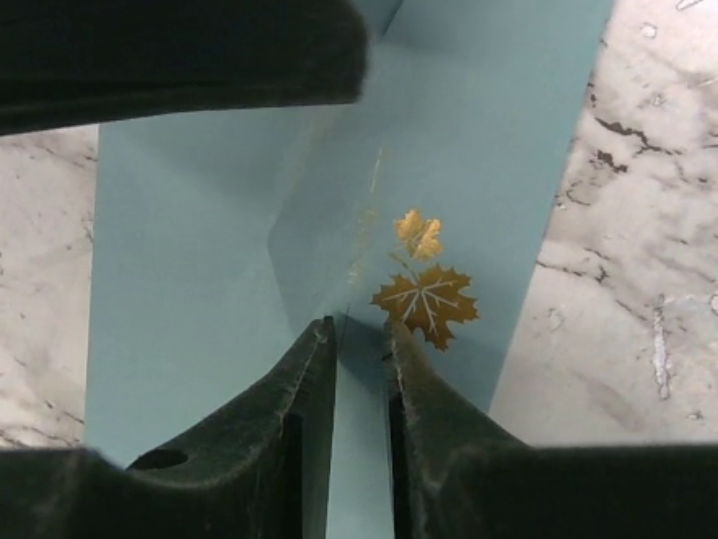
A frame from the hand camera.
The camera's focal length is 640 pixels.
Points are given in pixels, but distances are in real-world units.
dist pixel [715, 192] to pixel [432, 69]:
6 cm
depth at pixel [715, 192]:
12 cm
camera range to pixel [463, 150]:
14 cm
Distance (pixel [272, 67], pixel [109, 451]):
15 cm
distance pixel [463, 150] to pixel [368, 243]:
3 cm
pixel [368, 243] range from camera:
15 cm
